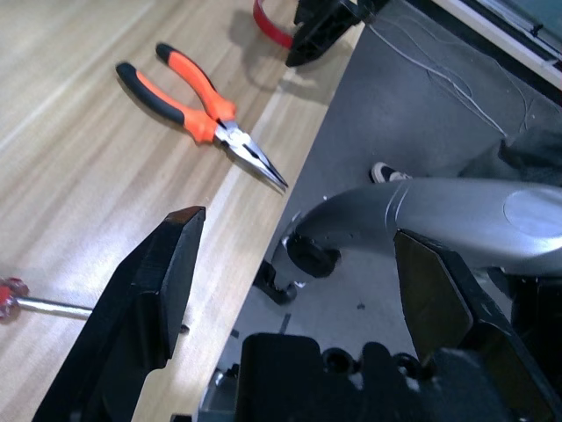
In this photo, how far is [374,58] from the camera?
55.30 inches

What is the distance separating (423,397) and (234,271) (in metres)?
0.203

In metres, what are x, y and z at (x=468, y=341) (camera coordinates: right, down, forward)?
(0.045, 0.030, 0.080)

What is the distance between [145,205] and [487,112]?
166.7 cm

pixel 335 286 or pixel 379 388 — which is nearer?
pixel 379 388

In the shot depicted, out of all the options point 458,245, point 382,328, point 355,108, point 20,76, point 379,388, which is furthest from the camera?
point 355,108

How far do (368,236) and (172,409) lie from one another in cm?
30.9

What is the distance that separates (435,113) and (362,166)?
48.3cm

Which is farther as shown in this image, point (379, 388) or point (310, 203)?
point (310, 203)

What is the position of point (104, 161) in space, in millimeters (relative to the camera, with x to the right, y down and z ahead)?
(-130, -39, 258)

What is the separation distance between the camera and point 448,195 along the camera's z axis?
0.358 metres

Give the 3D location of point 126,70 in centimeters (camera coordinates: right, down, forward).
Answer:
(-12.2, -11.5, 27.7)

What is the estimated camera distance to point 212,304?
0.238 m

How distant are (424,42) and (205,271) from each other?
1695 millimetres

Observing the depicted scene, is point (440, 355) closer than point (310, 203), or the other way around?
point (440, 355)

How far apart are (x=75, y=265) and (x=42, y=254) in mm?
21

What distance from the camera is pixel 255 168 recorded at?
290mm

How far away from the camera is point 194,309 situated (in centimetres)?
23.4

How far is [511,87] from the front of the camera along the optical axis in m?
1.613

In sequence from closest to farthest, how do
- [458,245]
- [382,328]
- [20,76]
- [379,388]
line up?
[379,388], [20,76], [458,245], [382,328]

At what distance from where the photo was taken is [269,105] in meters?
0.323

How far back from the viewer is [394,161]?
48.13 inches

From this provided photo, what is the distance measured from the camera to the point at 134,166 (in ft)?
0.864
